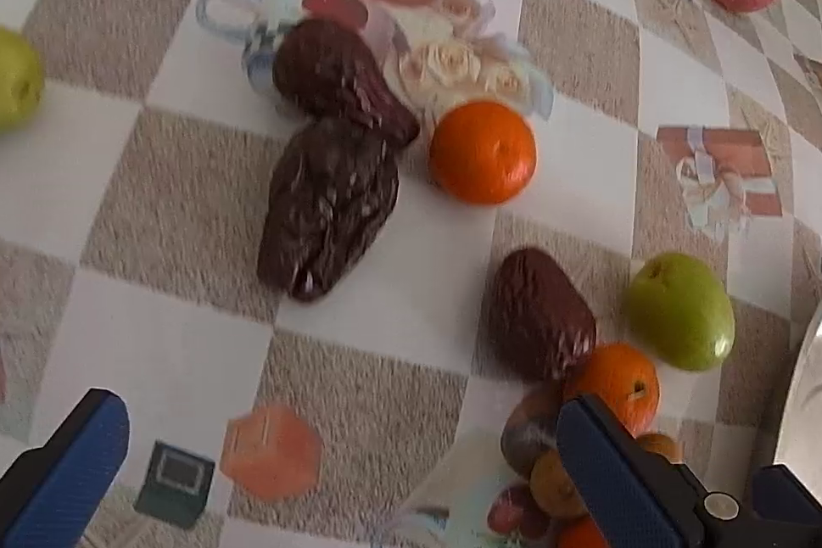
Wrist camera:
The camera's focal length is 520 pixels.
At its longest, the dark wrinkled date near [332, 185] measures roughly 5.0 cm.
The distance of the orange near [483, 154] from the green pear-like fruit near [677, 304] is about 8.6 cm.
In reality, the dark wrinkled date near [332, 185] is 3.3 cm wide.
